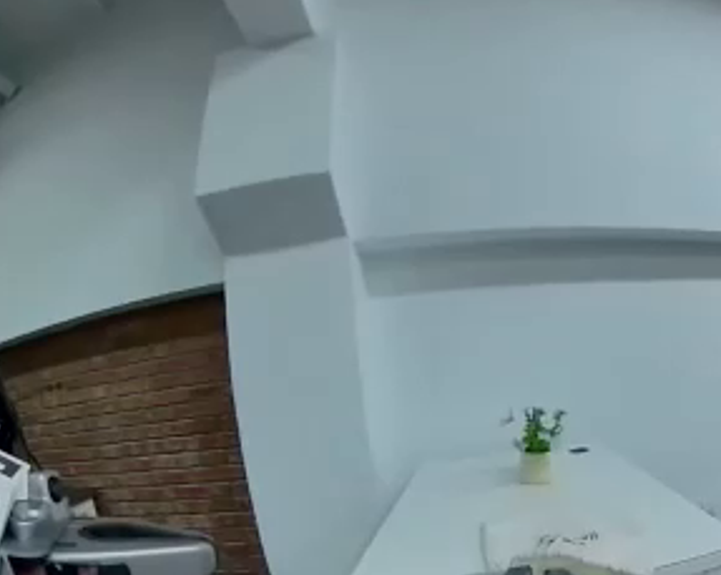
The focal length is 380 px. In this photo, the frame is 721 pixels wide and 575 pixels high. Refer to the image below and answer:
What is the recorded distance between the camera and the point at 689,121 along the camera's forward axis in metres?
1.095

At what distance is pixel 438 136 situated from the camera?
50.30 inches

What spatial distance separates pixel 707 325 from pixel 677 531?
3.671 feet

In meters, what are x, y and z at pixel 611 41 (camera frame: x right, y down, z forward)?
(0.859, -1.054, 1.232)

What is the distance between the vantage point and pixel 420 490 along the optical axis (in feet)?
2.942

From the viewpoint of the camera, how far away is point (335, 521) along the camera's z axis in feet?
3.518

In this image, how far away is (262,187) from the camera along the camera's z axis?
1161 mm

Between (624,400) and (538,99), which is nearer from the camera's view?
(624,400)

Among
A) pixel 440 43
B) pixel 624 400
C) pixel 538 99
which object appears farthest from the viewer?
pixel 440 43

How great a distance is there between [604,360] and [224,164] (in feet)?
4.476

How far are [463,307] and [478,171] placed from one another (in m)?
0.452

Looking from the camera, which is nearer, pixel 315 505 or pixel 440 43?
pixel 315 505

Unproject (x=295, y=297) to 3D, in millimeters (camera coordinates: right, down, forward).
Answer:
(-194, 28, 1229)

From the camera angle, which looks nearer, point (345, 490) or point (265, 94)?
point (345, 490)

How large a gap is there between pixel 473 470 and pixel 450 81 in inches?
51.08

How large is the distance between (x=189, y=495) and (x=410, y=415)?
0.923 m

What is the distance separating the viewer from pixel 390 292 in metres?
1.353

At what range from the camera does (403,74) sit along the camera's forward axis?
136.1cm

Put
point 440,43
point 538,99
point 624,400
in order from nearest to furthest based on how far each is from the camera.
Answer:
point 624,400, point 538,99, point 440,43

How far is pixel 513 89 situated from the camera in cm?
126.1

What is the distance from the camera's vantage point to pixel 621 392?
1086mm

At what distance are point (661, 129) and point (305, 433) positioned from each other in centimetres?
162.2

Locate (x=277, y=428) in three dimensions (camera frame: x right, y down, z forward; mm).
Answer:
(-266, 404, 1169)
